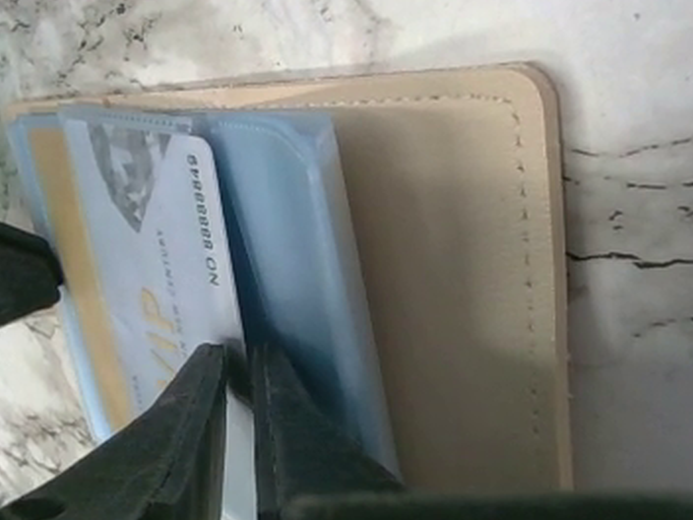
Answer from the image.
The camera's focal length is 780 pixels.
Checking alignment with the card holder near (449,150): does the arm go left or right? Right, judging by the image.
